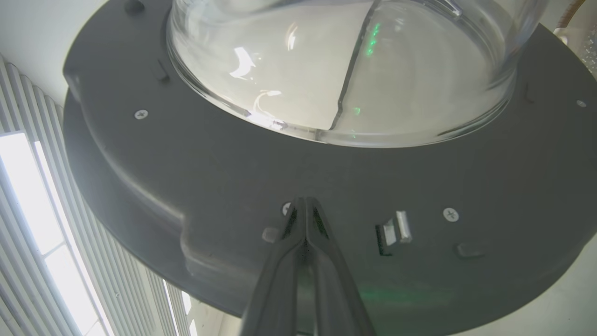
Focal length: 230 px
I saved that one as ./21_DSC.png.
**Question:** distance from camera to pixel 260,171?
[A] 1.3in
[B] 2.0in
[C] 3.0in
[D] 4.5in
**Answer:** D

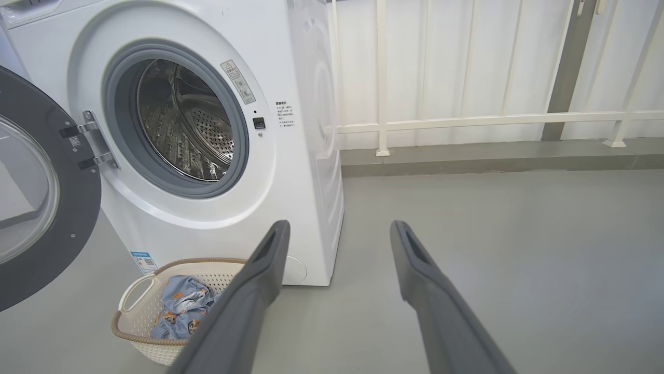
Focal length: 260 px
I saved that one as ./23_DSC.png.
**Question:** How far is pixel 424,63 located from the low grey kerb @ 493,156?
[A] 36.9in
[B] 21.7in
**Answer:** B

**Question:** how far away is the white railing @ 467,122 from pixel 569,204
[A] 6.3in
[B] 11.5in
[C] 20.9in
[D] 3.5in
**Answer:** C

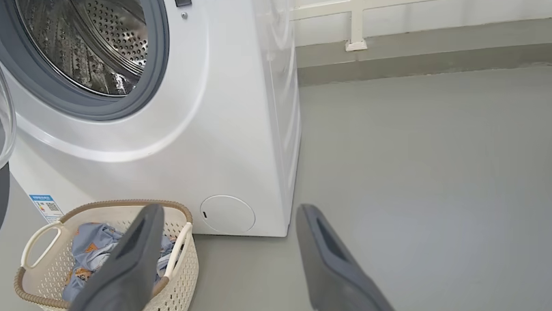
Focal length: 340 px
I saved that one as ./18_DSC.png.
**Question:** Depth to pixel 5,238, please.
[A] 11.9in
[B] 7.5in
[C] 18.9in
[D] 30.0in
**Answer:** D

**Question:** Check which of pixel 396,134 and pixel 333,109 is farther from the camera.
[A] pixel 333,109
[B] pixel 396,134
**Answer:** A

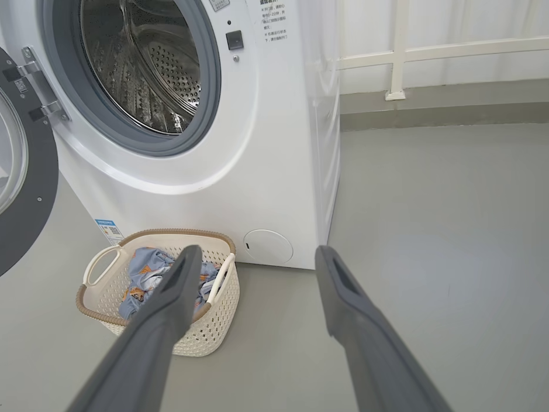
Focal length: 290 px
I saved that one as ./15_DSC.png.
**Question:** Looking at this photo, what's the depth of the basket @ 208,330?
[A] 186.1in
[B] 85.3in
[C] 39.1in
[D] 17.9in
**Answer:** D

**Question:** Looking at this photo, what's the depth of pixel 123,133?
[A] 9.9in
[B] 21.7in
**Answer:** B

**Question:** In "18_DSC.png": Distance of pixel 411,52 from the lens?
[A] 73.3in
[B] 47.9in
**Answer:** B

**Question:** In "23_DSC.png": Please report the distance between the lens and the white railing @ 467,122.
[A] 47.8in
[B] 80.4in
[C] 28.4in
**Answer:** A

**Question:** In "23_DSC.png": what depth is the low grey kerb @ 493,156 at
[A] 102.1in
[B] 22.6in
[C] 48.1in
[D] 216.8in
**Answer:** C

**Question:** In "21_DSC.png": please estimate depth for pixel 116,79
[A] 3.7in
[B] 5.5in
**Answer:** B

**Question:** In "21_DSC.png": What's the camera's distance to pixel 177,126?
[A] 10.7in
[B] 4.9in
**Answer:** B

